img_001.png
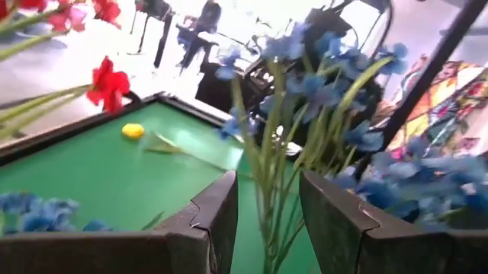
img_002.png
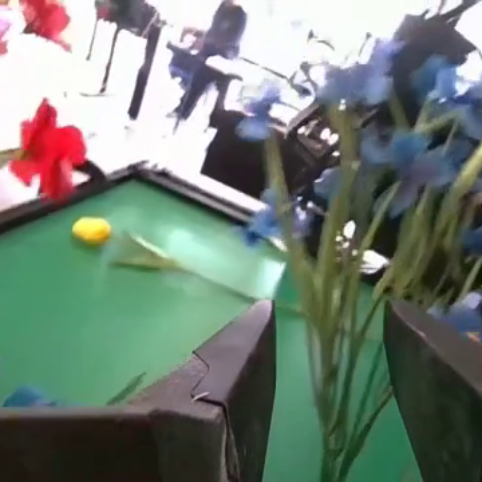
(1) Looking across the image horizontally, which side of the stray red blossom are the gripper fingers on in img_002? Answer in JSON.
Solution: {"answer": "right"}
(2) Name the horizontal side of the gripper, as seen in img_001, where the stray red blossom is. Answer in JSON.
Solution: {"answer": "left"}
